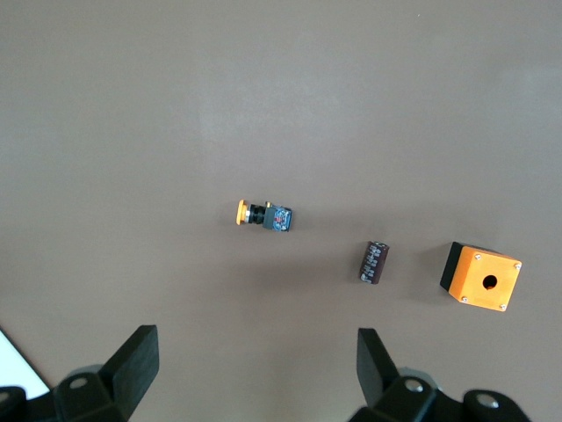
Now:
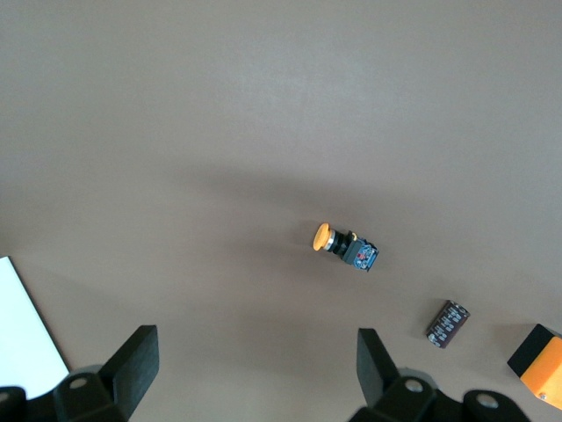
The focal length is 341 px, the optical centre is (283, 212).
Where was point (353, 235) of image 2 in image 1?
[267, 203]
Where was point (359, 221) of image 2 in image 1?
[272, 190]
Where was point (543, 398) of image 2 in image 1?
[466, 301]
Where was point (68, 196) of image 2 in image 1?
[22, 234]
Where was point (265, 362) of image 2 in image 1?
[229, 340]
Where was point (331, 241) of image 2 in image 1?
[248, 213]
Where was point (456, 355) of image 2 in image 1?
[393, 289]
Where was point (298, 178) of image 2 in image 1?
[209, 168]
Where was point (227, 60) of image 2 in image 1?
[125, 85]
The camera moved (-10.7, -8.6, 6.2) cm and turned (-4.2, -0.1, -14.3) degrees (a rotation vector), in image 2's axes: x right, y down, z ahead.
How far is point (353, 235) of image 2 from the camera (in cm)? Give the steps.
Match in image 1: (267, 203)
Lens distortion: small
Corrected for the turn = (267, 203) rotated by (4.2, 0.1, 14.3) degrees = (273, 175)
Disparity in x = 273 - 353 = -80 px
Pixels from centre = 273 - 283 = -10 px
Depth = (focal length · move right - pixels from centre · move ahead) / disparity = (341 · (-10.7) - (-10) · 6.2) / (-80) = (-3648.7 - (-62)) / (-80) = -3586.7 / (-80) = 44.8 cm
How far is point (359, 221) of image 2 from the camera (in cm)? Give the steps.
Match in image 1: (272, 190)
Lens distortion: small
Corrected for the turn = (272, 190) rotated by (4.2, 0.1, 14.3) degrees = (281, 163)
Disparity in x = 281 - 359 = -78 px
Pixels from centre = 281 - 283 = -2 px
Depth = (focal length · move right - pixels from centre · move ahead) / disparity = (341 · (-10.7) - (-2) · 6.2) / (-78) = (-3648.7 - (-12.4)) / (-78) = -3636.3 / (-78) = 46.6 cm
